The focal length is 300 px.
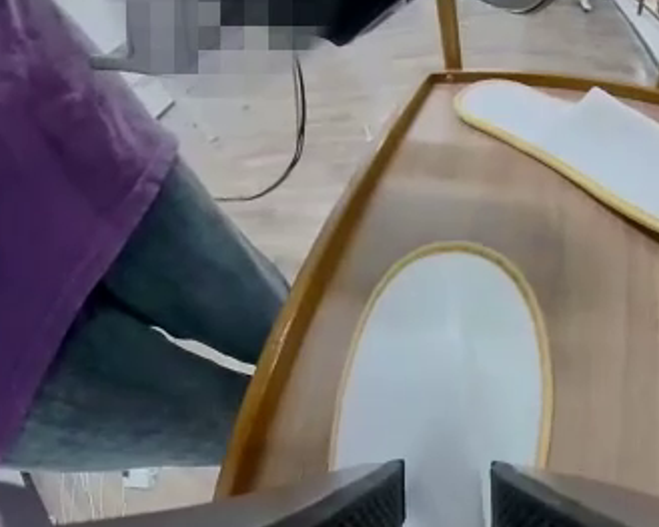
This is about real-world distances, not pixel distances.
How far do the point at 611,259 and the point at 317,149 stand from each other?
1693 millimetres

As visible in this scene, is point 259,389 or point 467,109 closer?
point 259,389

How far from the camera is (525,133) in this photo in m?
0.20

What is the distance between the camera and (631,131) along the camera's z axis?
0.14 meters

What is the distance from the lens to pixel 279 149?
185.6cm

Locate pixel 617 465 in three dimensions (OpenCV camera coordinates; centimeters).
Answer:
(12.2, 9.0, 7.4)

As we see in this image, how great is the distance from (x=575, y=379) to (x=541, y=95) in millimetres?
258

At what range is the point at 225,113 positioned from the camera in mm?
2635

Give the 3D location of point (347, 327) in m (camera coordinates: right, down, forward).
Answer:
(0.010, 0.037, 0.179)

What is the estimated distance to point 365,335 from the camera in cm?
16.8

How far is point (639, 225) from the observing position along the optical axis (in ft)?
0.42

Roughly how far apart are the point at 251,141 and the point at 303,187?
811 mm

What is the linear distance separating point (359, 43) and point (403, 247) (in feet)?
10.62

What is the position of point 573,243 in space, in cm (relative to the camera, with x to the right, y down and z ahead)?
(14.3, -1.8, 14.4)

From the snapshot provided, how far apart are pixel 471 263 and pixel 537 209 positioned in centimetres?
7.0

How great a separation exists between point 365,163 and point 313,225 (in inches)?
42.66

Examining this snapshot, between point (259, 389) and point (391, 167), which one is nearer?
point (259, 389)

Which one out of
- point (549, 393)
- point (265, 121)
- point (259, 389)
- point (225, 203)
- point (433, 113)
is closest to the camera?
point (549, 393)

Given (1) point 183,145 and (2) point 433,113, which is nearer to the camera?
(2) point 433,113

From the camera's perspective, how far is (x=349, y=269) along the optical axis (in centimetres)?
20.4

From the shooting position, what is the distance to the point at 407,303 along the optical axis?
0.16 meters

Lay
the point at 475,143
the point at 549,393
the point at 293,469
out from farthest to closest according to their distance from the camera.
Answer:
the point at 475,143, the point at 293,469, the point at 549,393

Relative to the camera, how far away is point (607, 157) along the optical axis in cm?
15.0
